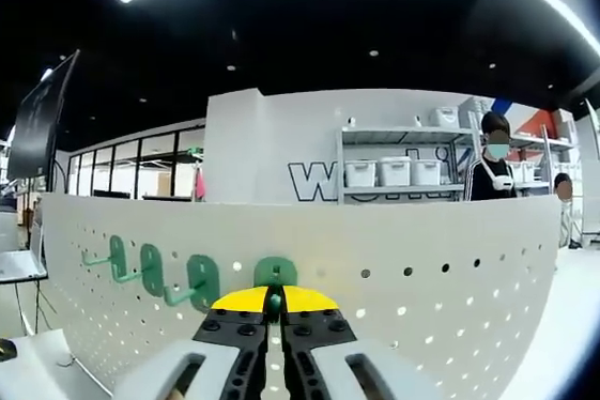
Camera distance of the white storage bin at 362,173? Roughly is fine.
Roughly 1910 millimetres
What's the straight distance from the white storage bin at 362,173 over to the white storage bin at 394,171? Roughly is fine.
Roughly 303 millimetres
